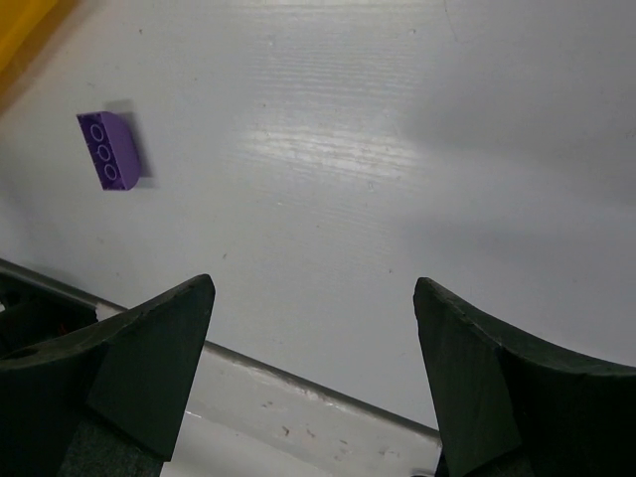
<question>I'd like the distance from the camera to the surface at (x=346, y=258).</question>
<answer>I'd say 283 mm.</answer>
<question>I'd like the distance from the camera to the surface at (x=343, y=229).</question>
<answer>I'd say 273 mm.</answer>
<question>I'd like the distance from the camera to the surface at (x=259, y=133).</question>
<answer>I'd say 269 mm.</answer>
<question>I'd like the distance from the camera to the surface at (x=317, y=245).</question>
<answer>I'd say 289 mm.</answer>
